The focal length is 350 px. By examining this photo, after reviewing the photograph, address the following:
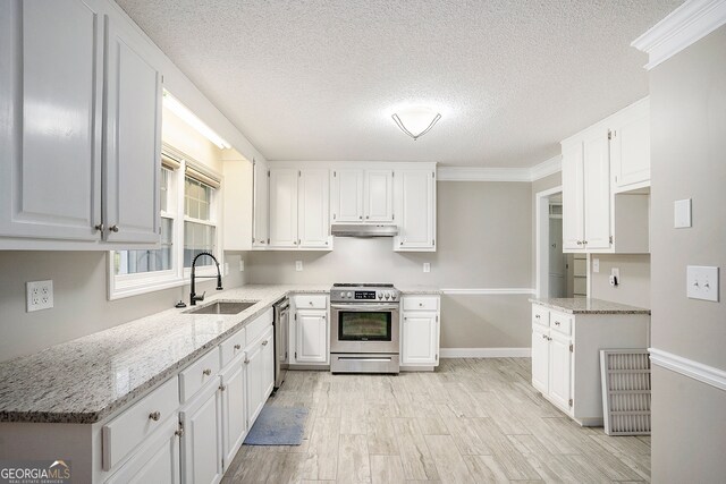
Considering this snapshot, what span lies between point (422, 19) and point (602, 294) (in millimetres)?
2945

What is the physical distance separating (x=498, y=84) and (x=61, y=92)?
219 centimetres

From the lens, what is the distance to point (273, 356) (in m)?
3.16

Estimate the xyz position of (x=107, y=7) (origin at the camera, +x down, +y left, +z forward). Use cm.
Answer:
(-95, 103, 142)

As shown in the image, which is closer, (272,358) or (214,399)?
(214,399)

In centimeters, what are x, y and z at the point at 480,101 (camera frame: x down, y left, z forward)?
(-99, -83, 248)

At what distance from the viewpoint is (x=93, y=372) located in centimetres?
124

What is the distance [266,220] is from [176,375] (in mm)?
2805

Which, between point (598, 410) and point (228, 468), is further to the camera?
point (598, 410)

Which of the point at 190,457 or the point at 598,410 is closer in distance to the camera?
the point at 190,457

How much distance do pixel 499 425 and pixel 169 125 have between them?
11.0 feet

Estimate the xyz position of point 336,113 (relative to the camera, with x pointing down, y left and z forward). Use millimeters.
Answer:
(-996, 207, 2729)

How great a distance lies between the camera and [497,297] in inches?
179

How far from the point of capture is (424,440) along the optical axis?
2504mm

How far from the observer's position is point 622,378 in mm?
2627

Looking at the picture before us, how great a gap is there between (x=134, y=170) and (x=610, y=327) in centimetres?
328

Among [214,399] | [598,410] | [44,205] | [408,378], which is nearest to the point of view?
[44,205]

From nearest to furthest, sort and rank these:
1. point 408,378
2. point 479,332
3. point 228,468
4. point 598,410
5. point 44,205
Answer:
point 44,205 < point 228,468 < point 598,410 < point 408,378 < point 479,332

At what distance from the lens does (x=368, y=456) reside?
7.55 feet

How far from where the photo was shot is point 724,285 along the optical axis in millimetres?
1422

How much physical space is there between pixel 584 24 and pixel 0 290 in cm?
267

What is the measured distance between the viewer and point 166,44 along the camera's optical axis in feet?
5.97

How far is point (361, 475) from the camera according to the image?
2.10m
